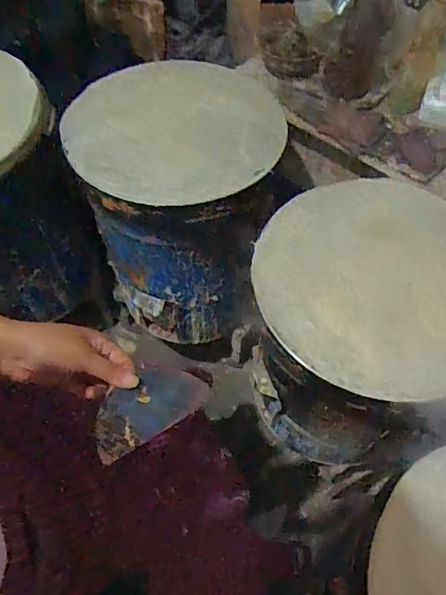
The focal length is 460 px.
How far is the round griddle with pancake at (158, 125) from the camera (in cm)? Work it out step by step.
Edges: (60, 139), (287, 129)
Real size ~ 40.8 cm
Size in the image = sqrt((287 - 60)**2 + (139 - 129)**2) = 227 px
Distance = focal length * real size / size in the image = 460 * 40.8 / 227 = 82.7 cm
